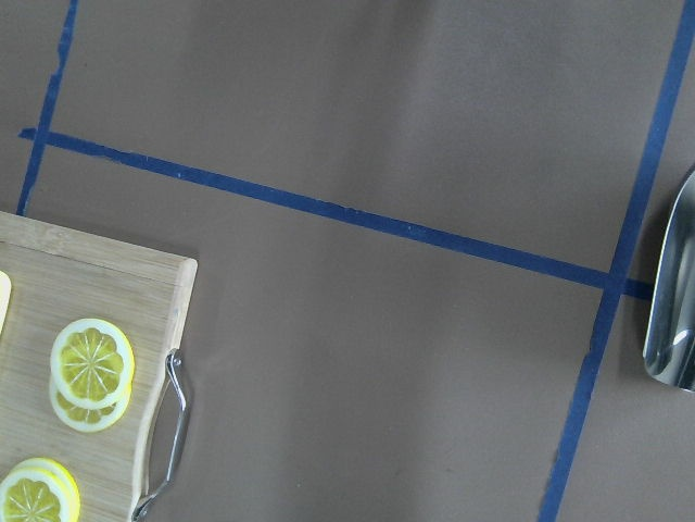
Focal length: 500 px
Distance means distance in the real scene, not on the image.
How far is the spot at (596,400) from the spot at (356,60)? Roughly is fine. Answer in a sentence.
The spot at (596,400) and the spot at (356,60) sit about 260 millimeters from each other.
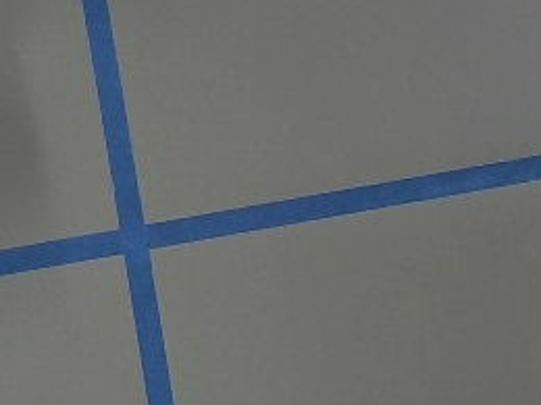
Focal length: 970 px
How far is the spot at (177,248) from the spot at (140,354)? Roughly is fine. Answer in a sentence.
The spot at (177,248) and the spot at (140,354) sit about 43 millimeters from each other.
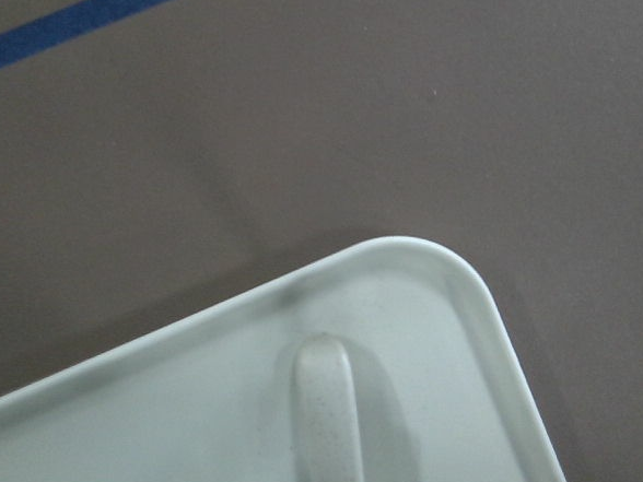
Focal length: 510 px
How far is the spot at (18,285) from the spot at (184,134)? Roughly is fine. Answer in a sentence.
The spot at (18,285) and the spot at (184,134) sit about 71 millimeters from each other.
